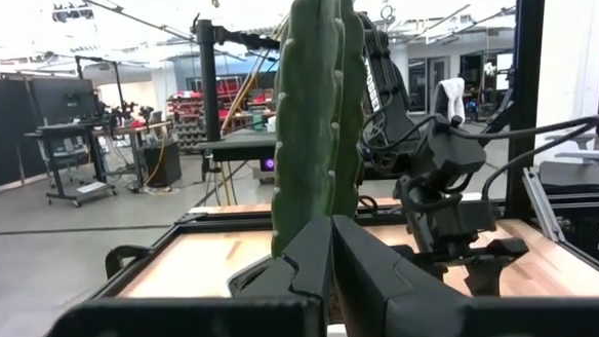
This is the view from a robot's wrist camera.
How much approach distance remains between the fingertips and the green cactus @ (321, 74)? 10.6 centimeters
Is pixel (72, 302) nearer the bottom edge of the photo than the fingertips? yes
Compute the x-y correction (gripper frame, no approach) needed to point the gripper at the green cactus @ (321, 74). right by 0.2 centimeters; up by 4.2 centimeters
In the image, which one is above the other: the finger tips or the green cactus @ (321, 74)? the green cactus @ (321, 74)
